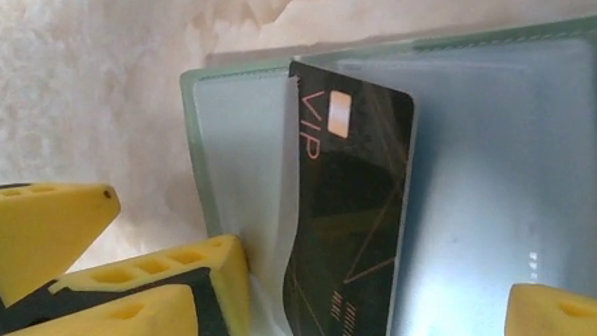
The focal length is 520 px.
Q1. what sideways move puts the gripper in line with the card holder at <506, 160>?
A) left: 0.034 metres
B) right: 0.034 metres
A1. B)

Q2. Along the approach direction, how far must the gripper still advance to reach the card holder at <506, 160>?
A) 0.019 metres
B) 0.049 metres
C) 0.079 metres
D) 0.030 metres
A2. D)

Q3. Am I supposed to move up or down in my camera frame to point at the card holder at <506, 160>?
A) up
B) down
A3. A)

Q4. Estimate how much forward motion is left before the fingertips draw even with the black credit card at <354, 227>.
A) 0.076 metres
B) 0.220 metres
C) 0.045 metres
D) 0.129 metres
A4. C)

